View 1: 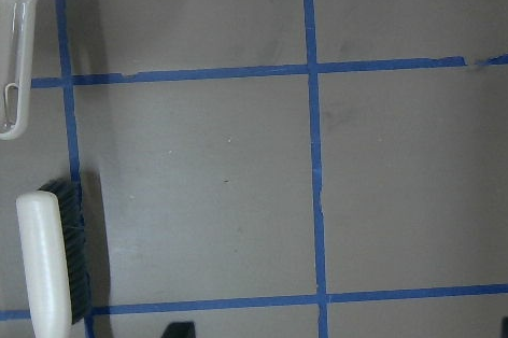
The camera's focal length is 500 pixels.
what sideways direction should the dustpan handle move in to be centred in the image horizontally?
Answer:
right
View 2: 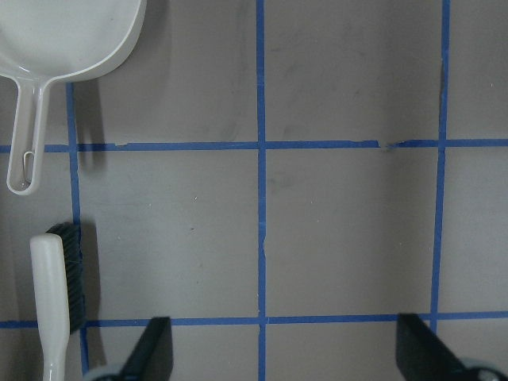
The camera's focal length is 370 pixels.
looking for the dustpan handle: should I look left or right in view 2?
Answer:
left
